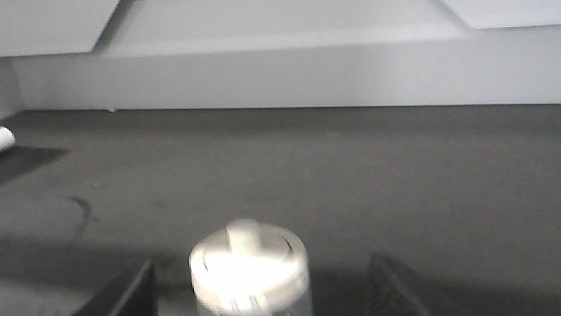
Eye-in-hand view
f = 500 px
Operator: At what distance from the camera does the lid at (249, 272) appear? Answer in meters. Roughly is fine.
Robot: 0.33 m
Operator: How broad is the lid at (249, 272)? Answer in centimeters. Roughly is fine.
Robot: 8 cm
